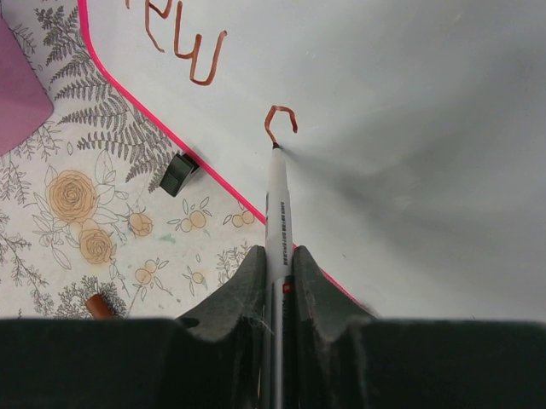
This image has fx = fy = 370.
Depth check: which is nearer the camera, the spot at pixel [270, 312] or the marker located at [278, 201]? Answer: The spot at pixel [270, 312]
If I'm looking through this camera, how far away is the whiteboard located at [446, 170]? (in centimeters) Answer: 14.1 centimeters
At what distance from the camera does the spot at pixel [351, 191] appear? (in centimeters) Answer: 18.0 centimeters
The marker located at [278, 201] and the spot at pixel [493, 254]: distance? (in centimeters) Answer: 9.3 centimeters
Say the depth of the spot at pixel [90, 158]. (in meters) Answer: 0.275 meters
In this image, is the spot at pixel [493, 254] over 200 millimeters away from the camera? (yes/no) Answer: No
